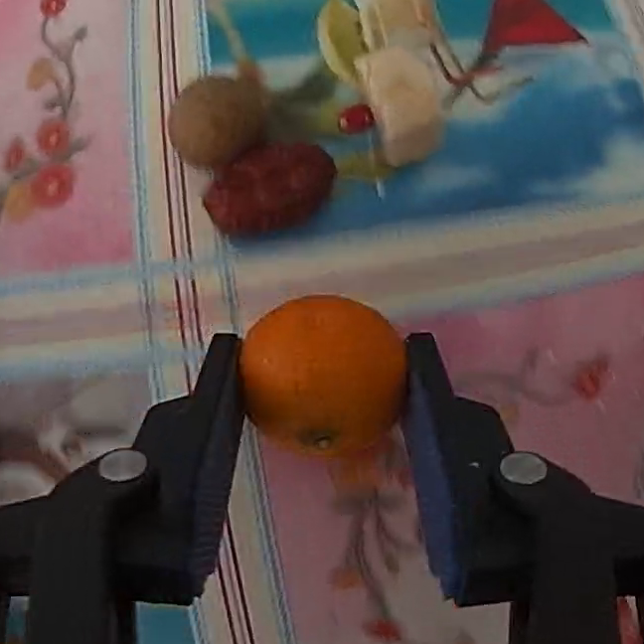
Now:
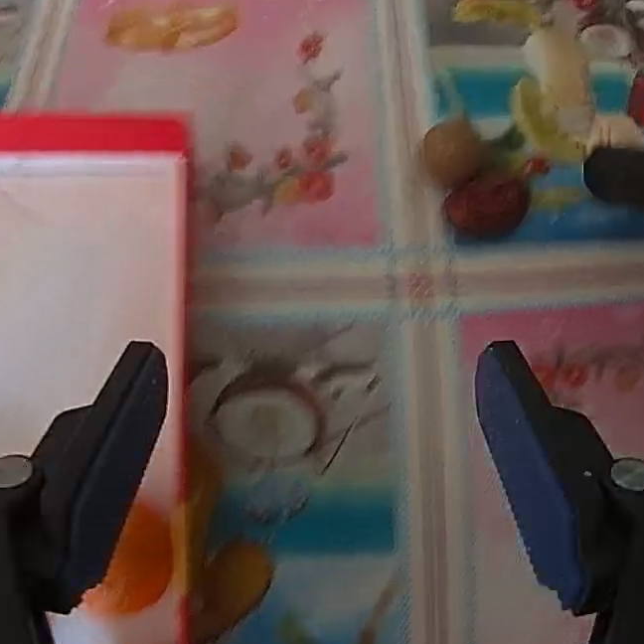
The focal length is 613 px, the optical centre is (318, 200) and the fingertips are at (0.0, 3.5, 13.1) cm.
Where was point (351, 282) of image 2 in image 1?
[97, 313]
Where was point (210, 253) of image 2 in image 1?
out of view
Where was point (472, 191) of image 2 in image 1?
[249, 168]
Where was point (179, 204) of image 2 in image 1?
out of view
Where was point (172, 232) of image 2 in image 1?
out of view
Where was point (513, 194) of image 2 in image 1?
[309, 165]
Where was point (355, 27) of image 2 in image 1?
out of view
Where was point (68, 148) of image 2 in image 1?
out of view
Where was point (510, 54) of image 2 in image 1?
out of view
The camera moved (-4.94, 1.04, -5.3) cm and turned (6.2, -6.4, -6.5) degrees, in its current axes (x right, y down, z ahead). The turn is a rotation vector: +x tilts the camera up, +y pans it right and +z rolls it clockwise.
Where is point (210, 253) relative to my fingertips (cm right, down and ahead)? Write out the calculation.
Same point in image 1: out of view, so can't triangulate
Depth ≈ 19.1 cm
Right of the camera = (x - centre x) · depth / focal length = (210 - 318) · 19.1 / 613 = -3.4 cm
Down from the camera = (y - centre y) · depth / focal length = (253 - 200) · 19.1 / 613 = 1.7 cm
Offset = (right, down, depth) - fingertips = (-3.4, 1.7, 19.1) - (0.0, 3.5, 13.1) = (-3.4, -1.8, 6.0) cm
If I closed now, would that point be between the fingertips? no
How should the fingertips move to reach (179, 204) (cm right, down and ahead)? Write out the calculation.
Same point in image 1: out of view, so can't triangulate
Depth ≈ 18.5 cm
Right of the camera = (x - centre x) · depth / focal length = (179 - 318) · 18.5 / 613 = -4.2 cm
Down from the camera = (y - centre y) · depth / focal length = (204 - 200) · 18.5 / 613 = 0.1 cm
Offset = (right, down, depth) - fingertips = (-4.2, 0.1, 18.5) - (0.0, 3.5, 13.1) = (-4.2, -3.4, 5.4) cm
If I closed now, would that point be between the fingertips? no
